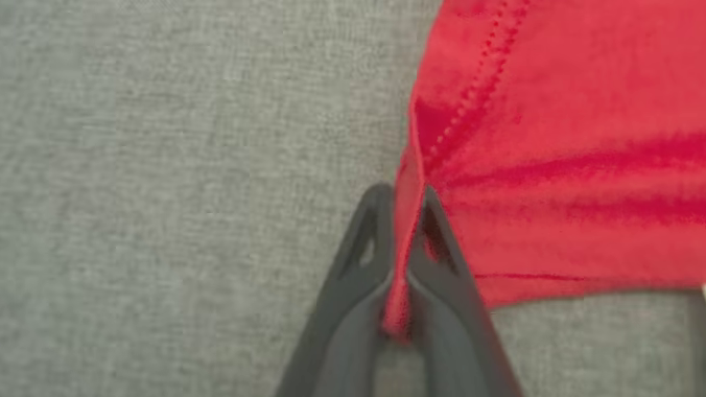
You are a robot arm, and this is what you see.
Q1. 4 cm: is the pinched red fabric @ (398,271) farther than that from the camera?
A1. yes

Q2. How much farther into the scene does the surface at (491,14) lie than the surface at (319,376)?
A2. about 5.3 cm

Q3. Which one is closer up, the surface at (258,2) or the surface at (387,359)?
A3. the surface at (387,359)

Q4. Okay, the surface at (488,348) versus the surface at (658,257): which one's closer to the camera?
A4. the surface at (488,348)

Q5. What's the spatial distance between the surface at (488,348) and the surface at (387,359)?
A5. about 2.6 cm

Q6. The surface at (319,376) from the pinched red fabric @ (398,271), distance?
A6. about 2.4 cm

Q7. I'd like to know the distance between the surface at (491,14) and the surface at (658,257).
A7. about 6.7 cm

